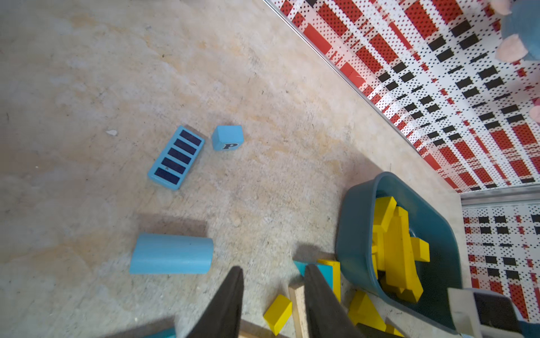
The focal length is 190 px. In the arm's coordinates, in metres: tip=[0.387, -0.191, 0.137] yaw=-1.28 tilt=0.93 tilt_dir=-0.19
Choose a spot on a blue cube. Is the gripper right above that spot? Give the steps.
Blue cube: pixel (228, 137)
Going straight down, the gripper lands at: (209, 255)
Offset right in the picture ≈ 0.002 m
Offset up in the picture ≈ 0.113 m
Picture right, in the arm's axes = (cos(yaw), sin(yaw)) = (cos(-1.28), sin(-1.28)) = (0.287, -0.958)
Picture up, in the arm's axes = (-sin(yaw), cos(yaw)) = (0.958, 0.287)
Move = offset right × picture right + offset up × picture up = 0.002 × (0.287, -0.958) + 0.113 × (0.958, 0.287) = (0.109, 0.031) m
New position = tip + move = (0.387, -0.191) + (0.109, 0.031) = (0.496, -0.160) m
Length of the move = √(0.109² + 0.031²) = 0.113 m
Lined up (within 0.02 m)? 0.113 ≥ 0.02, so no
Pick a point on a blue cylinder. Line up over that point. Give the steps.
Blue cylinder: pixel (172, 254)
Going straight down, the gripper lands at: (209, 255)
Offset right in the picture ≈ -0.037 m
Offset up in the picture ≈ 0.005 m
Picture right, in the arm's axes = (cos(yaw), sin(yaw)) = (cos(-1.28), sin(-1.28)) = (0.287, -0.958)
Picture up, in the arm's axes = (-sin(yaw), cos(yaw)) = (0.958, 0.287)
Move = offset right × picture right + offset up × picture up = -0.037 × (0.287, -0.958) + 0.005 × (0.958, 0.287) = (-0.006, 0.037) m
New position = tip + move = (0.387, -0.191) + (-0.006, 0.037) = (0.381, -0.154) m
Length of the move = √((-0.006)² + 0.037²) = 0.037 m
Lined up before the move (within 0.02 m)? 0.037 ≥ 0.02, so no
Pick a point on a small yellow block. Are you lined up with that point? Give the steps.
Small yellow block: pixel (277, 313)
Going straight down, the gripper lands at: (209, 255)
Offset right in the picture ≈ 0.071 m
Offset up in the picture ≈ -0.055 m
Picture right, in the arm's axes = (cos(yaw), sin(yaw)) = (cos(-1.28), sin(-1.28)) = (0.287, -0.958)
Picture up, in the arm's axes = (-sin(yaw), cos(yaw)) = (0.958, 0.287)
Move = offset right × picture right + offset up × picture up = 0.071 × (0.287, -0.958) + (-0.055) × (0.958, 0.287) = (-0.032, -0.084) m
New position = tip + move = (0.387, -0.191) + (-0.032, -0.084) = (0.355, -0.275) m
Length of the move = √((-0.032)² + (-0.084)²) = 0.090 m
Lined up (within 0.02 m)? 0.090 ≥ 0.02, so no
